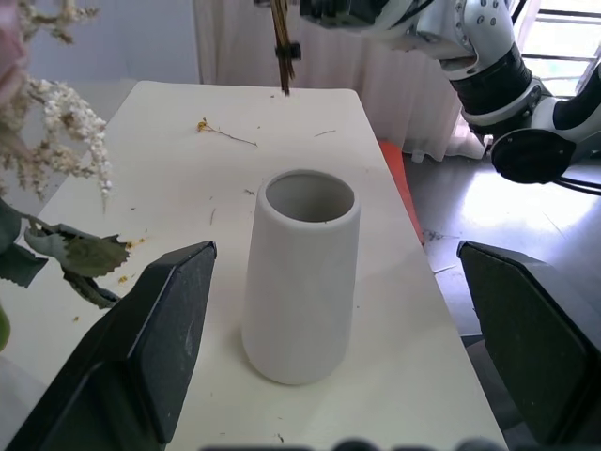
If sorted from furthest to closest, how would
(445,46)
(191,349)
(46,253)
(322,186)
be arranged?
(445,46)
(322,186)
(46,253)
(191,349)

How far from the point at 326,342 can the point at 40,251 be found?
17.3 cm

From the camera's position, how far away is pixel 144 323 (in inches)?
2.48

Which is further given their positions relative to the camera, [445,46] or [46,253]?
[445,46]

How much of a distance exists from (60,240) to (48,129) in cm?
3.9

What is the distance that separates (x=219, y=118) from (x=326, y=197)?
15.95 inches

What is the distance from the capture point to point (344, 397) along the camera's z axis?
25.5 cm

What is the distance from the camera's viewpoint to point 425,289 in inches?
13.21

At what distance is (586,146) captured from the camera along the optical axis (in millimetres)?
288

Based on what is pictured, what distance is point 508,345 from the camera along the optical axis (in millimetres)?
79

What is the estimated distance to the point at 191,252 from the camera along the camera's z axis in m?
0.09

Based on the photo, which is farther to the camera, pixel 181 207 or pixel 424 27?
pixel 181 207

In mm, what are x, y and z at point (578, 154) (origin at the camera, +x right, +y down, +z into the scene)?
(223, -59, 294)

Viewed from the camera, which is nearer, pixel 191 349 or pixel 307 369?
pixel 191 349

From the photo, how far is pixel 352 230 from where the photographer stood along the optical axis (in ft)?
0.69

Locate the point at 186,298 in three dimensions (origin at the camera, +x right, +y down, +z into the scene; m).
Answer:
(-0.024, 0.015, 0.078)

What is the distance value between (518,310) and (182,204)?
1.241 feet

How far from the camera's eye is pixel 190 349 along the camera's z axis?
8.1 cm

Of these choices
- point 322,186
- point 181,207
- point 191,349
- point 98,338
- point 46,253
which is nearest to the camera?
point 98,338

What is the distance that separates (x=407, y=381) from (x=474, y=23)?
271mm

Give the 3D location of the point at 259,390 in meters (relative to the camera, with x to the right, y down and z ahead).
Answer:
(-0.029, 0.113, 0.256)

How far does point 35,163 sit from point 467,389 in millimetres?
287

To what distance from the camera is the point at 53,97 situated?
0.314 ft
